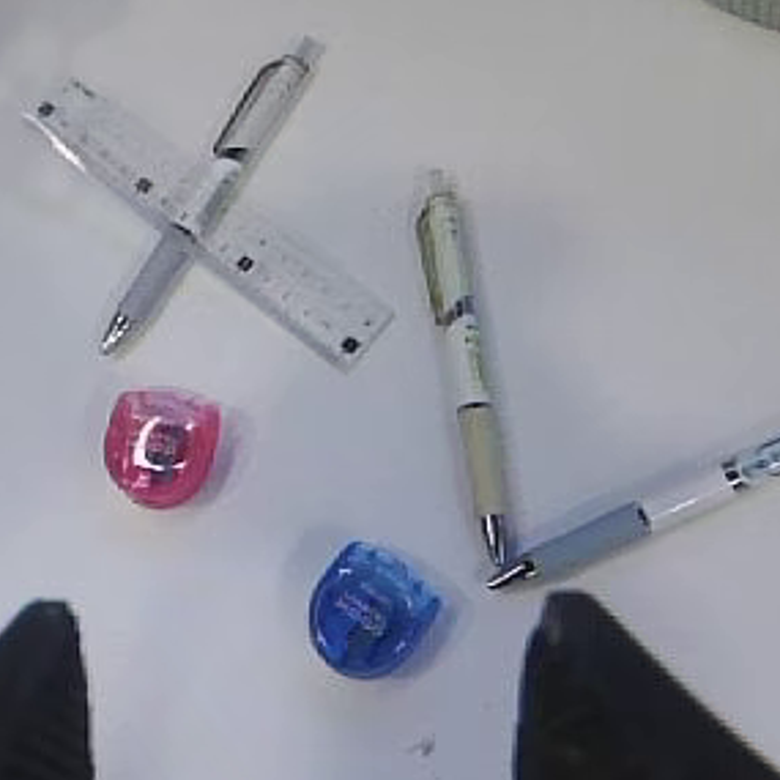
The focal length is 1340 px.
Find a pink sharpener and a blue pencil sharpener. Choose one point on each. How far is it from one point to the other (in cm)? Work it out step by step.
Pink sharpener: at (160, 444), depth ≈ 46.3 cm
Blue pencil sharpener: at (373, 608), depth ≈ 43.2 cm
Offset in the image plane ≈ 8.8 cm
Depth offset = 46.3 - 43.2 = 3.1 cm
Straight-line distance = √(offset in the image plane² + depth offset²) = √(8.8² + 3.1²) = 9.3 cm
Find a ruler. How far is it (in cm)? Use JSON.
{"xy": [99, 138], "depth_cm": 51.6}
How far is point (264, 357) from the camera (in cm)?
49.0
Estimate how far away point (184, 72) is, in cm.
53.8
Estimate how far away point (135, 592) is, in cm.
46.5
